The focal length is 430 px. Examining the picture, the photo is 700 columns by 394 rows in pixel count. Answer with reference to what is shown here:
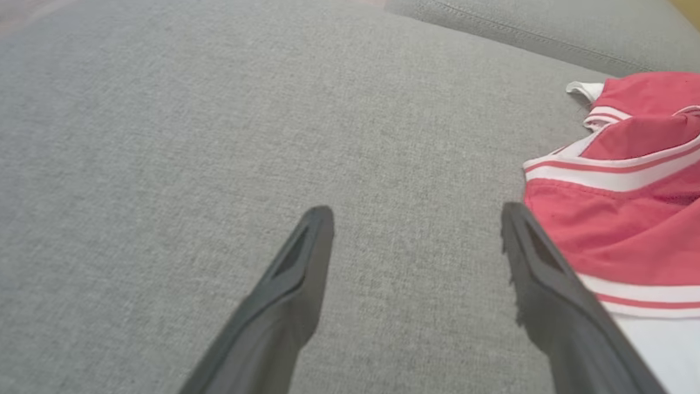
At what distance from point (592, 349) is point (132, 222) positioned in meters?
0.176

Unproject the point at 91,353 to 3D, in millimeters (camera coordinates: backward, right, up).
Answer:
(-153, -85, -52)

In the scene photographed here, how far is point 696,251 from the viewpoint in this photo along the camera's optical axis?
7.50 inches

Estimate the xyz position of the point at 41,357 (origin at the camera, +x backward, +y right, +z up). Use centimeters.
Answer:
(-15.1, -9.9, -5.2)

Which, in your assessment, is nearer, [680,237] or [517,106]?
[680,237]

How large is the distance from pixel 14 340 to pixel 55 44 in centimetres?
19.7

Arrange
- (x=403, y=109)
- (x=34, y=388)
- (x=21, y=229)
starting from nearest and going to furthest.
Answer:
1. (x=34, y=388)
2. (x=21, y=229)
3. (x=403, y=109)

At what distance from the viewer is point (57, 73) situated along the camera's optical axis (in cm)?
25.2

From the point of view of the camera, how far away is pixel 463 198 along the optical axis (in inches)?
8.45

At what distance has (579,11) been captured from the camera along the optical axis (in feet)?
1.812

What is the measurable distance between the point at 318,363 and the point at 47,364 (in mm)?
86

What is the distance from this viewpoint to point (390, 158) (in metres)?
0.228

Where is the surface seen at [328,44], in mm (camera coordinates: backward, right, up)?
(-308, -15, 110)

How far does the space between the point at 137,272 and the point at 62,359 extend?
0.035 metres

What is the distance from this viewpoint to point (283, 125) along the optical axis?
236mm

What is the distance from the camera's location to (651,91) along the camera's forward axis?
0.872ft

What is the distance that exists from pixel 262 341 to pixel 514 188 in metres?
0.188

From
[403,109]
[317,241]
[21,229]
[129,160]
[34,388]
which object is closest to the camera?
[317,241]

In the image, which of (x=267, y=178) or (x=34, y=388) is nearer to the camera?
(x=34, y=388)

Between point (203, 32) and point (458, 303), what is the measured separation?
0.246 meters

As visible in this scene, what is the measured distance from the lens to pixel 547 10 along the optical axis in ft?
1.778

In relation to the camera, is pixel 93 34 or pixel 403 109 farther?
pixel 93 34

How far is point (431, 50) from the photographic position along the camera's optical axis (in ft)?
1.088
